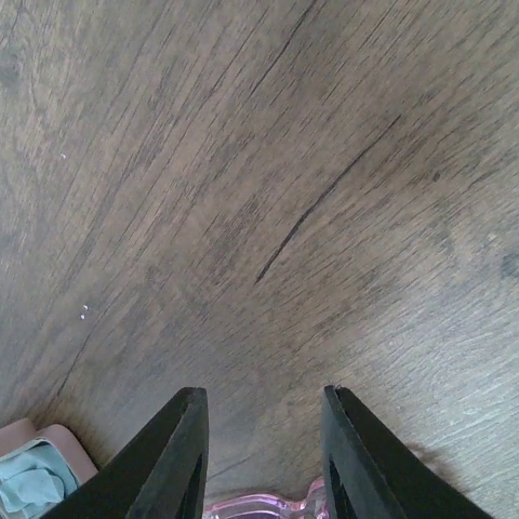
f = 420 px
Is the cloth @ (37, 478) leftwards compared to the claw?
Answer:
yes
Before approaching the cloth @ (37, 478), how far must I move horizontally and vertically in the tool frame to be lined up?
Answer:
left 167 millimetres; down 208 millimetres
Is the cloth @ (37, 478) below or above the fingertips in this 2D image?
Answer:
below
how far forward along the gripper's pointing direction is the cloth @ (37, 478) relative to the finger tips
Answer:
139 millimetres
